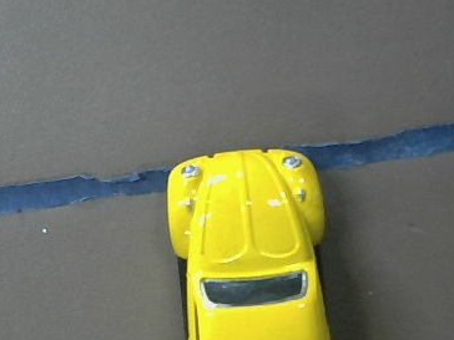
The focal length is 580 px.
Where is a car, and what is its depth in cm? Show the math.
Location: (246, 214)
Endpoints: (183, 290), (318, 278)
Size in pixels = sqrt((318 - 183)^2 + (290 - 278)^2) = 136 px
Physical size ≈ 3.9 cm
Distance from the camera = focal length * physical size / size in pixels = 580 * 3.9 / 136 = 16.6 cm
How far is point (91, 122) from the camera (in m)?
0.196
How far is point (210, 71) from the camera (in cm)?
19.5
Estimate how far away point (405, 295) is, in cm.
19.2
